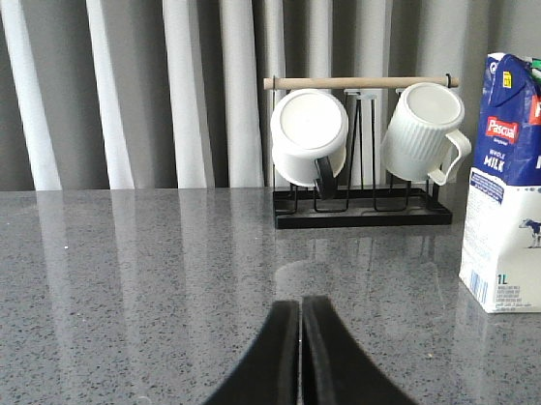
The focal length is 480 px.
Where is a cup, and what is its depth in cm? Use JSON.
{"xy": [422, 132], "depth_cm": 53.3}
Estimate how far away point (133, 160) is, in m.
0.748
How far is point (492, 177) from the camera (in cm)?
38.2
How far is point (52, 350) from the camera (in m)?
0.344
